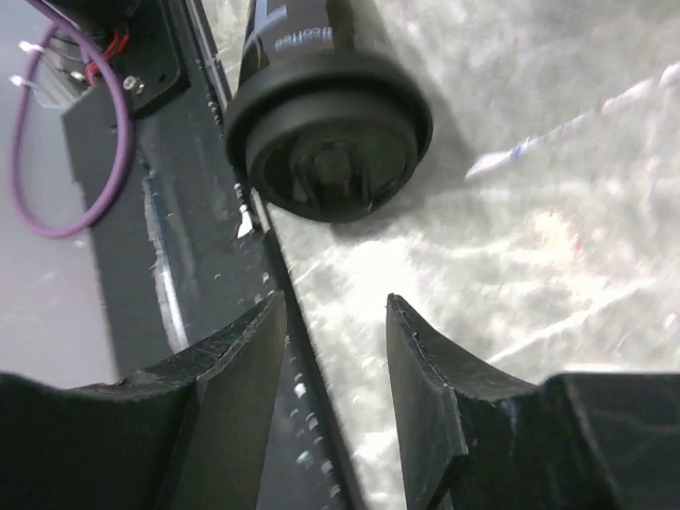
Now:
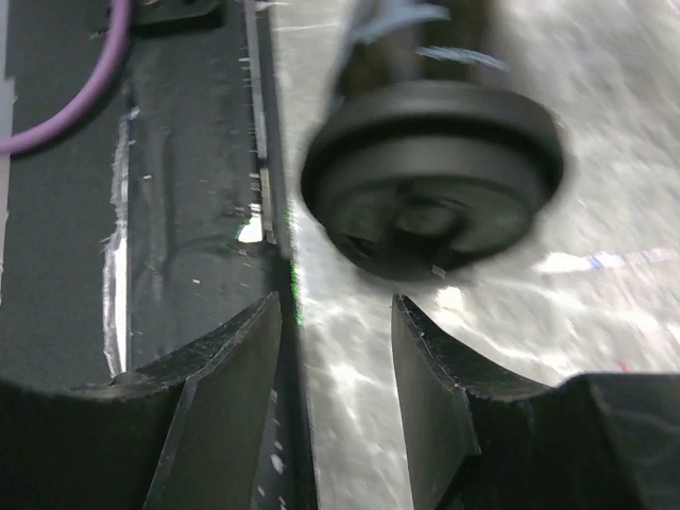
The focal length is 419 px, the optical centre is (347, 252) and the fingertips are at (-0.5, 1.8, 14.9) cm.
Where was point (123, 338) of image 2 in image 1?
[182, 330]
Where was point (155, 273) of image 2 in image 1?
[191, 279]
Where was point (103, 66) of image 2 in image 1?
[121, 149]
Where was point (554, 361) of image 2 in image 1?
[497, 248]
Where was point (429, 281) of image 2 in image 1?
[375, 215]
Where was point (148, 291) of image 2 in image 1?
[189, 293]
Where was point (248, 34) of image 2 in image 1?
[211, 83]
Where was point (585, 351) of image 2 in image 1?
[524, 228]
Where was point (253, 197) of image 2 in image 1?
[240, 201]
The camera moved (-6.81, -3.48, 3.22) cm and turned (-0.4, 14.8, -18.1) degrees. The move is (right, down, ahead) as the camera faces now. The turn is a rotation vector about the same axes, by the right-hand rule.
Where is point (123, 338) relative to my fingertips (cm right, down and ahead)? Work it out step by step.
Same point in image 1: (182, 330)
Lens distortion: small
Corrected for the turn = (182, 330) rotated by (0.4, -14.8, 18.1) degrees = (22, 257)
Disparity in x = 22 − 123 = -101 px
Pixels from centre = 22 − 347 = -325 px
Depth = (focal length × move right − pixels from centre × move ahead) ÷ disparity = (419 × (-6.81) − (-325) × 3.22) ÷ (-101) = (-2853.39 − (-1046.5)) ÷ (-101) = -1806.89 ÷ (-101) = 17.9 cm
Right of the camera = (x − centre x) × depth ÷ focal length = (123 − 347) × 17.9 ÷ 419 = -9.6 cm
Down from the camera = (y − centre y) × depth ÷ focal length = (338 − 252) × 17.9 ÷ 419 = 3.7 cm
Offset = (right, down, depth) − fingertips = (-9.6, 3.7, 17.9) − (-0.5, 1.8, 14.9) = (-9.1, 1.9, 3.0) cm
Between the fingers? no
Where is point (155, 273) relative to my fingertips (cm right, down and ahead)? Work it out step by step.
Same point in image 1: (191, 279)
Lens distortion: small
Corrected for the turn = (191, 279) rotated by (0.4, -14.8, 18.1) degrees = (53, 204)
Disparity in x = 53 − 155 = -102 px
Pixels from centre = 53 − 347 = -294 px
Depth = (focal length × move right − pixels from centre × move ahead) ÷ disparity = (419 × (-6.81) − (-294) × 3.22) ÷ (-102) = (-2853.39 − (-946.68)) ÷ (-102) = -1906.71 ÷ (-102) = 18.7 cm
Right of the camera = (x − centre x) × depth ÷ focal length = (155 − 347) × 18.7 ÷ 419 = -8.6 cm
Down from the camera = (y − centre y) × depth ÷ focal length = (273 − 252) × 18.7 ÷ 419 = 0.9 cm
Offset = (right, down, depth) − fingertips = (-8.6, 0.9, 18.7) − (-0.5, 1.8, 14.9) = (-8.1, -0.9, 3.8) cm
Between the fingers? no
